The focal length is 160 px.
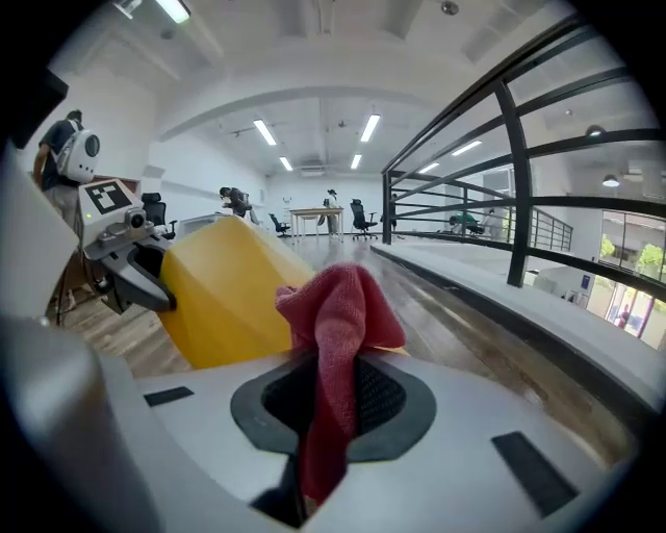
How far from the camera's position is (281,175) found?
536.7 cm

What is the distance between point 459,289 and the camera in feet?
1.85

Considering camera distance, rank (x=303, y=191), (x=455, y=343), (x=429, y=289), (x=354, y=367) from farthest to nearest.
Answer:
(x=303, y=191), (x=429, y=289), (x=455, y=343), (x=354, y=367)

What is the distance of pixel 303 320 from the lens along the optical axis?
0.317ft

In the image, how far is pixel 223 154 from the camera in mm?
3169

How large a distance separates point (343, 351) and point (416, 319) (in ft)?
1.62

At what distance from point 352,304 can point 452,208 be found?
97.1cm

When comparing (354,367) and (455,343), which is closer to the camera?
(354,367)

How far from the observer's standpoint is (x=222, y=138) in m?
2.93

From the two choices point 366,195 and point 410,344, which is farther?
point 366,195

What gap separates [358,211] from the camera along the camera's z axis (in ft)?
13.17

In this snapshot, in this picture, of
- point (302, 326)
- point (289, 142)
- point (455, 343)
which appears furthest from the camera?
point (289, 142)

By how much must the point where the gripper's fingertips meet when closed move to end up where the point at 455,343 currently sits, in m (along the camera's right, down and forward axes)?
(0.323, 0.151, 0.232)

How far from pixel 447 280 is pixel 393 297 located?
0.911 feet

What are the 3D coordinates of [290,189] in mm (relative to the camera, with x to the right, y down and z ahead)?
(-1736, -2888, 5433)

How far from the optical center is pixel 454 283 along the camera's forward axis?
1.966 ft

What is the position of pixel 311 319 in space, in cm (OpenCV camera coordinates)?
(-1.6, 3.3, 9.6)

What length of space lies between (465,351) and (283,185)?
21.404ft

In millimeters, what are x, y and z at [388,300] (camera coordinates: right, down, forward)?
(213, 139, 625)

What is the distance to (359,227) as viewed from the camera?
409.2 cm

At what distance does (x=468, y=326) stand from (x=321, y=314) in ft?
1.79

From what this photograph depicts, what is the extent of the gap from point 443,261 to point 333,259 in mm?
954

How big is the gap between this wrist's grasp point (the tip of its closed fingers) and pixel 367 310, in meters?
0.04

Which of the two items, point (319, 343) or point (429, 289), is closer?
point (319, 343)

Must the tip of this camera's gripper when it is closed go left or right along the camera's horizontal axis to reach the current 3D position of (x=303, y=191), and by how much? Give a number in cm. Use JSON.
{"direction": "left", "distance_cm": 124.6}

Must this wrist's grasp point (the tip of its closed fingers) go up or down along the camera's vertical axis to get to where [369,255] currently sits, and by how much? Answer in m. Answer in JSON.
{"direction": "up", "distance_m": 0.175}

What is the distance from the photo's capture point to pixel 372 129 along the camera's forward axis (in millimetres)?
3125
